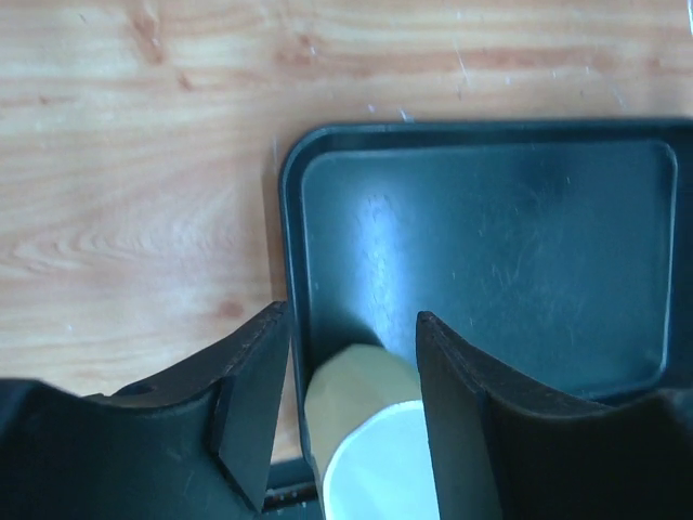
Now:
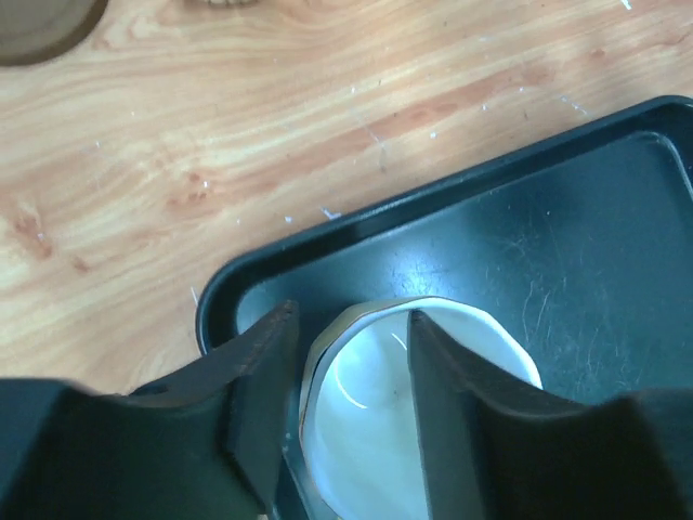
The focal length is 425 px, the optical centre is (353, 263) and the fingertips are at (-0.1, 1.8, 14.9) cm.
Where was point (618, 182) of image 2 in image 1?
[626, 175]
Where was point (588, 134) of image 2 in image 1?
[623, 128]
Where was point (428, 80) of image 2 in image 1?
[519, 31]
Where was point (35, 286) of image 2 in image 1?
[139, 86]
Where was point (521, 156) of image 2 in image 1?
[568, 125]
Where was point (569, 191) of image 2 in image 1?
[589, 168]
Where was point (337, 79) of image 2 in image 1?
[448, 1]
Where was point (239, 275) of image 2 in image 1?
[320, 142]
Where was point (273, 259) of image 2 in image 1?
[351, 138]
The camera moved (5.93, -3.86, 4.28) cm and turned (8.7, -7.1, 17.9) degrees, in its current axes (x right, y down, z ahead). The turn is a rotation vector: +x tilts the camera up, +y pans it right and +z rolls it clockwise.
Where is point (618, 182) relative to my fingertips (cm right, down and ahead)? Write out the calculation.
Match in image 1: (626, 175)
Lens distortion: small
Corrected for the turn = (626, 175) rotated by (-8.7, 7.1, -17.9) degrees = (661, 144)
Shift in x = 661 − 618 = 43 px
Pixels from centre = 661 − 353 = 308 px
Depth = (focal length × move right − pixels from centre × move ahead) ÷ shift = (425 × 5.93 − 308 × 4.28) ÷ 43 = (2520.25 − 1318.24) ÷ 43 = 1202.01 ÷ 43 = 28.0 cm
Right of the camera ≈ 17.8 cm
Down from the camera ≈ -5.4 cm
Offset = (right, down, depth) − fingertips = (17.8, -5.4, 28.0) − (-0.1, 1.8, 14.9) = (17.9, -7.2, 13.1) cm
Between the fingers? no
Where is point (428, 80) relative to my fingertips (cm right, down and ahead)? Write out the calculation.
Match in image 1: (519, 31)
Lens distortion: small
Corrected for the turn = (519, 31) rotated by (-8.7, 7.1, -17.9) degrees = (498, 55)
Shift in x = 498 − 428 = 70 px
Pixels from centre = 498 − 353 = 145 px
Depth = (focal length × move right − pixels from centre × move ahead) ÷ shift = (425 × 5.93 − 145 × 4.28) ÷ 70 = (2520.25 − 620.6) ÷ 70 = 1899.65 ÷ 70 = 27.1 cm
Right of the camera = (x − centre x) × depth ÷ focal length = (428 − 353) × 27.1 ÷ 425 = 4.8 cm
Down from the camera = (y − centre y) × depth ÷ focal length = (80 − 263) × 27.1 ÷ 425 = -11.7 cm
Offset = (right, down, depth) − fingertips = (4.8, -11.7, 27.1) − (-0.1, 1.8, 14.9) = (4.9, -13.5, 12.2) cm
Between the fingers? no
